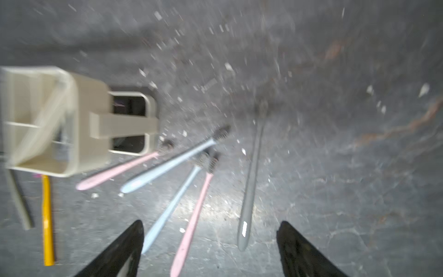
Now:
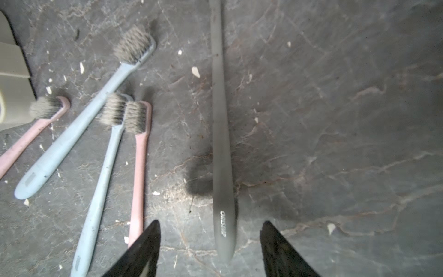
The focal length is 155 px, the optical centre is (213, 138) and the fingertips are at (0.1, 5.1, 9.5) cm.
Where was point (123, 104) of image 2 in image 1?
[205, 158]
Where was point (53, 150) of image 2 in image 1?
[154, 170]
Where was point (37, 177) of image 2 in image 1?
[141, 182]
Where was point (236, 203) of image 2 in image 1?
[251, 219]
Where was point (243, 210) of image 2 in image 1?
[254, 224]
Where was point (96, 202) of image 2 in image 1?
[172, 204]
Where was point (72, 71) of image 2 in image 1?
[179, 133]
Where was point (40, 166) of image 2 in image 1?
[143, 176]
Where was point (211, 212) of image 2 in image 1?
[237, 222]
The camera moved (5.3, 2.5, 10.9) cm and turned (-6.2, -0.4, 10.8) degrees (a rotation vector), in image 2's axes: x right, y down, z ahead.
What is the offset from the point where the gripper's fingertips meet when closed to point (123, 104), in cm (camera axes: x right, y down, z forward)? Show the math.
In image 1: (205, 158)
Lens distortion: small
Corrected for the turn = (205, 158) rotated by (6.2, 0.4, -10.8) degrees = (208, 142)
Parallax in x = 208 − 123 = 85 px
Pixels from centre = 208 − 213 = -5 px
Depth = (focal length × move right − pixels from centre × move ahead) ÷ parallax = (155 × 5.3 − (-5) × 10.9) ÷ 85 = (821.5 − (-54.5)) ÷ 85 = 876 ÷ 85 = 10.3 cm
Right of the camera ≈ -6.0 cm
Down from the camera ≈ -2.1 cm
From the fingertips = (right, down, depth) − fingertips = (-6.0, -2.1, 10.3) − (0.1, 5.1, 9.5) = (-6.1, -7.2, 0.8) cm
Would closing now pinch that exact spot? no
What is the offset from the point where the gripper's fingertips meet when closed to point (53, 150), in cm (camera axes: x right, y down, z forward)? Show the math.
In image 1: (154, 170)
Lens distortion: small
Corrected for the turn = (154, 170) rotated by (6.2, 0.4, -10.8) degrees = (162, 163)
Parallax in x = 162 − 53 = 109 px
Pixels from centre = 162 − 213 = -51 px
Depth = (focal length × move right − pixels from centre × move ahead) ÷ parallax = (155 × 5.3 − (-51) × 10.9) ÷ 109 = (821.5 − (-555.9)) ÷ 109 = 1377.4 ÷ 109 = 12.6 cm
Right of the camera = (x − centre x) × depth ÷ focal length = (53 − 213) × 12.6 ÷ 155 = -13.0 cm
Down from the camera = (y − centre y) × depth ÷ focal length = (150 − 138) × 12.6 ÷ 155 = 1.0 cm
From the fingertips = (right, down, depth) − fingertips = (-13.0, 1.0, 12.6) − (0.1, 5.1, 9.5) = (-13.1, -4.1, 3.1) cm
Would closing now pinch that exact spot? no
